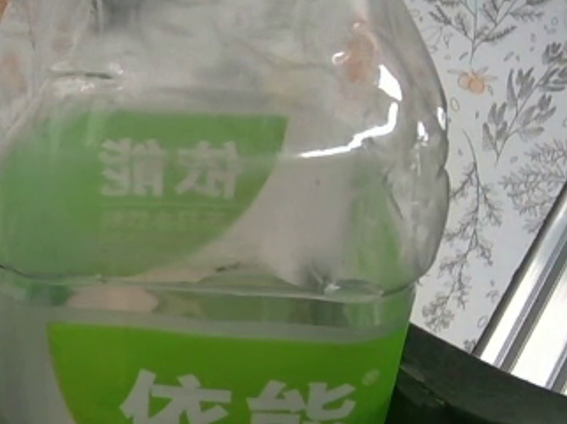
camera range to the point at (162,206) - 6.9 cm.
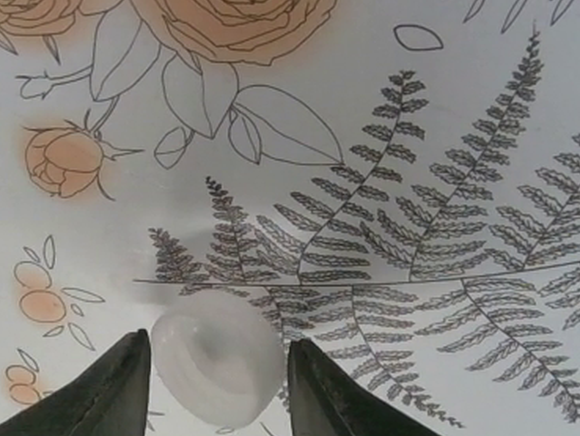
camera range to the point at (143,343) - 13.3 cm.
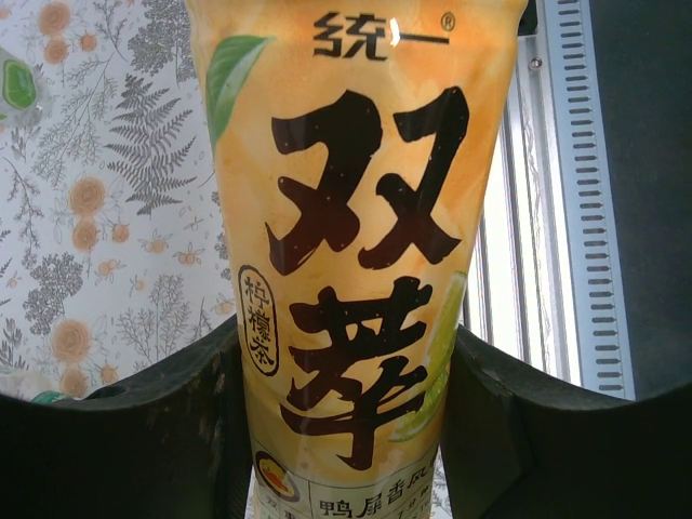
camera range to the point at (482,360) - 9.5 cm.
